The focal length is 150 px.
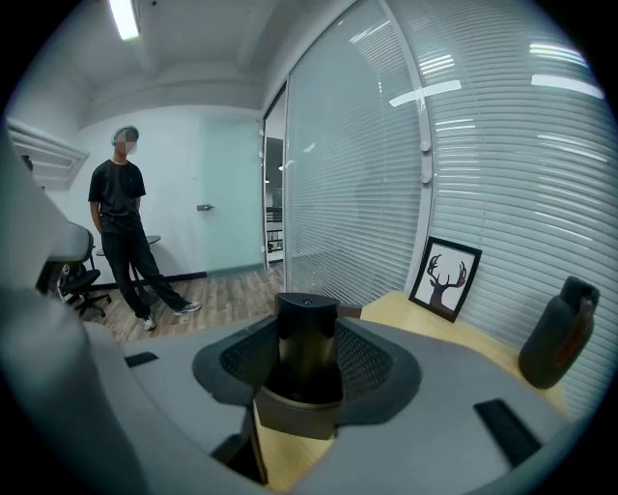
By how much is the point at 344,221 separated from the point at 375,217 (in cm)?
17.6

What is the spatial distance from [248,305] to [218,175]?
1712mm

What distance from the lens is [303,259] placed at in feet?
3.62

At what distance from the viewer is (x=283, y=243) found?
138.6cm

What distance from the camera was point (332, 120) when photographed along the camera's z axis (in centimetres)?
63.0

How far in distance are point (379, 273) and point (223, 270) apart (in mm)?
2156

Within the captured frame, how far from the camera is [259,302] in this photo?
1.50 meters

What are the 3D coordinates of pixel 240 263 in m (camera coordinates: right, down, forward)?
(-1.071, 0.263, 2.119)

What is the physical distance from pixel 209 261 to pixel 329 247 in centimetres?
190.5

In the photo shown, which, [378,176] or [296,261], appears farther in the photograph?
[296,261]

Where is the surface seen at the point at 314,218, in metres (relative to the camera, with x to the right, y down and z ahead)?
(0.025, -0.180, 0.909)

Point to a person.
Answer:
(121,233)

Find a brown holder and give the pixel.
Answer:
(300,411)

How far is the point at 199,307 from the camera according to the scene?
4.115 ft

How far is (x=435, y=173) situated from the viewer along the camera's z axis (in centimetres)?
32.2

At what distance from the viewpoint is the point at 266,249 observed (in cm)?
227.8

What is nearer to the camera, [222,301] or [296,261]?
[296,261]

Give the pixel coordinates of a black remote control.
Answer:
(307, 339)

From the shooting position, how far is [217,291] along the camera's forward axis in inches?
63.48
